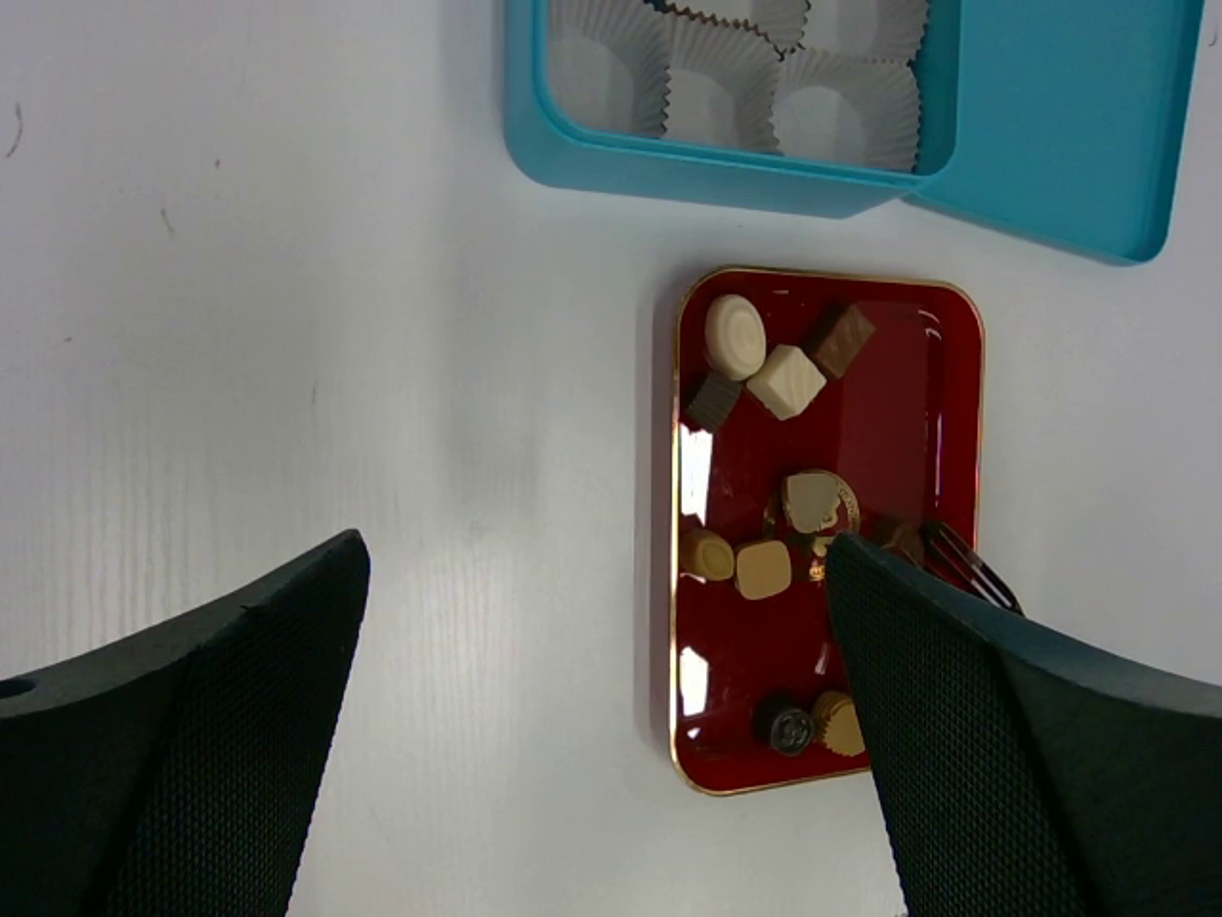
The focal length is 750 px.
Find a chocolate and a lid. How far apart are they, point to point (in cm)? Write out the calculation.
Chocolate: pixel (846, 329), depth ≈ 34.9 cm
Lid: pixel (1075, 86), depth ≈ 40.2 cm
Difference in the image plane ≈ 20.1 cm
Depth difference = 40.2 - 34.9 = 5.3 cm
Straight-line distance = sqrt(difference in the image plane^2 + depth difference^2) = sqrt(20.1^2 + 5.3^2) = 20.8 cm
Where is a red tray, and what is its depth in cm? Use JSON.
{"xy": [892, 428], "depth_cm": 37.8}
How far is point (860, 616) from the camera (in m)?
0.13
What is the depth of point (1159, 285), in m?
0.43
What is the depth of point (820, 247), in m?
0.36
